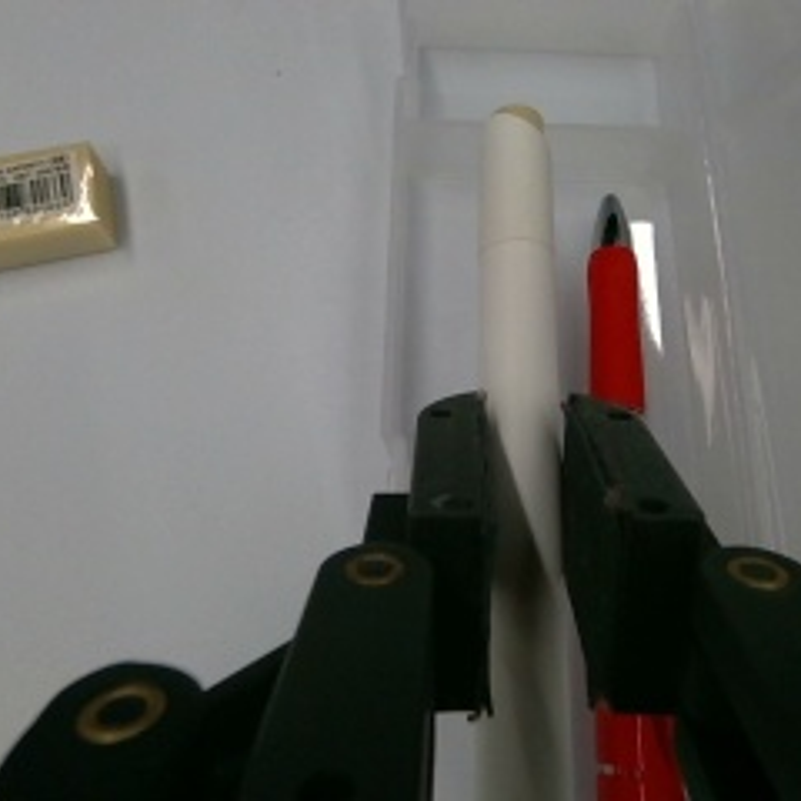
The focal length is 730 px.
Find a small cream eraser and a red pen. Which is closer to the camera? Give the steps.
Small cream eraser: pixel (31, 208), depth ≈ 16.1 cm
Red pen: pixel (639, 759), depth ≈ 12.4 cm
Depths: 12.4 < 16.1
Closer: red pen
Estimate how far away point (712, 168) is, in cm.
18.4
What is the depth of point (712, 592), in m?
0.066
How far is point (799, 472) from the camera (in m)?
0.161
